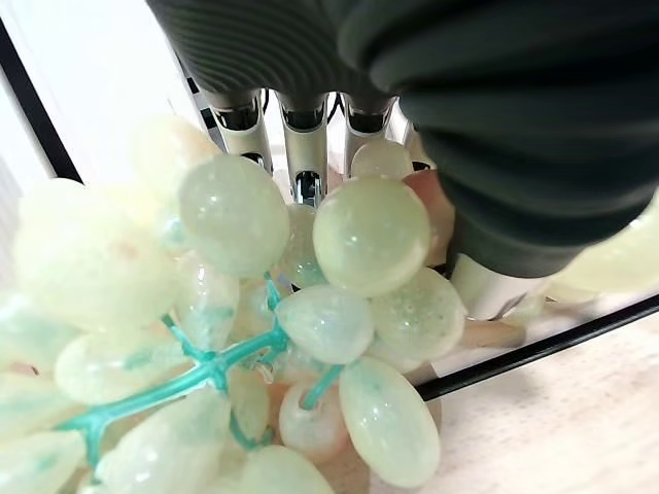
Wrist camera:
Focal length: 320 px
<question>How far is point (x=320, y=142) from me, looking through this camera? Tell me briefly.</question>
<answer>The camera is separated from point (x=320, y=142) by 11.6 centimetres.</answer>
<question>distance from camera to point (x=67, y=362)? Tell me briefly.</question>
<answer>Relative to the camera, point (x=67, y=362) sits at a depth of 7.9 centimetres.</answer>
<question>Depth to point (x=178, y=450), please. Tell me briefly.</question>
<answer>From where the picture was taken, point (x=178, y=450) is about 7.0 centimetres away.</answer>
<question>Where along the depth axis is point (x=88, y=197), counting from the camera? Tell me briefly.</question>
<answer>Point (x=88, y=197) is at a depth of 7.9 centimetres.</answer>
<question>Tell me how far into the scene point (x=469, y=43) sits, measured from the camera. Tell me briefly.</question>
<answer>From where the picture was taken, point (x=469, y=43) is about 3.9 centimetres away.</answer>
